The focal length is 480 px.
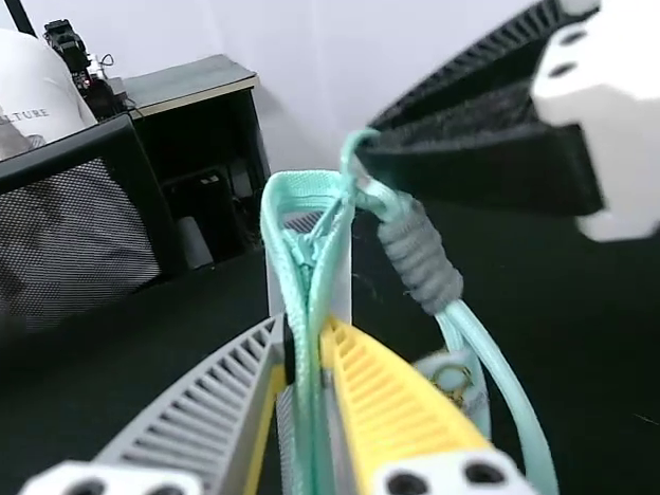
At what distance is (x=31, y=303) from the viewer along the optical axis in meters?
0.65

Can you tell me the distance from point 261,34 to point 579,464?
2045mm

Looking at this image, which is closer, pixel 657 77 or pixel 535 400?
pixel 657 77

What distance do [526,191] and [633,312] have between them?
1.145 ft

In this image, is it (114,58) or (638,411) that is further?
(114,58)

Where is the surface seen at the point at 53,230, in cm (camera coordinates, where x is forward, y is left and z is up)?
(60.9, 35.3, 2.2)

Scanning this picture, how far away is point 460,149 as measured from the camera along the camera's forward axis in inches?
4.30

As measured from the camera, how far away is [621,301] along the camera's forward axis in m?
0.40

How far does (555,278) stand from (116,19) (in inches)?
81.05

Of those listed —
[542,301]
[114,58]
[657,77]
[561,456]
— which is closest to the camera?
[657,77]

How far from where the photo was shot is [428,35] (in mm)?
1390

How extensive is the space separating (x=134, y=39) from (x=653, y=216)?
2.27 meters

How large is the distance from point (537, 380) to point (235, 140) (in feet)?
6.50

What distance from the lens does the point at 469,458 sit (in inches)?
3.00

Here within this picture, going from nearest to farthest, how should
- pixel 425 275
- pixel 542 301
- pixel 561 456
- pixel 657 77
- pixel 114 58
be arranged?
pixel 657 77 → pixel 425 275 → pixel 561 456 → pixel 542 301 → pixel 114 58

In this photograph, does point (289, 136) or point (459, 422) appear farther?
point (289, 136)

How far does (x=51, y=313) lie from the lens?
0.67 m

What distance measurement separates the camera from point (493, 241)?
19.39 inches

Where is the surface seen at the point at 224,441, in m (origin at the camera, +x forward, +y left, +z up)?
(0.085, 0.019, -0.034)

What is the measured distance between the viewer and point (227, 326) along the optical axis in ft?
1.49

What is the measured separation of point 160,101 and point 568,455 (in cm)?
177.1

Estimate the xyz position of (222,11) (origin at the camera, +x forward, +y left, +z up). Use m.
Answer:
(2.048, 0.459, 1.011)

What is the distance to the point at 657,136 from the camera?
0.272 ft
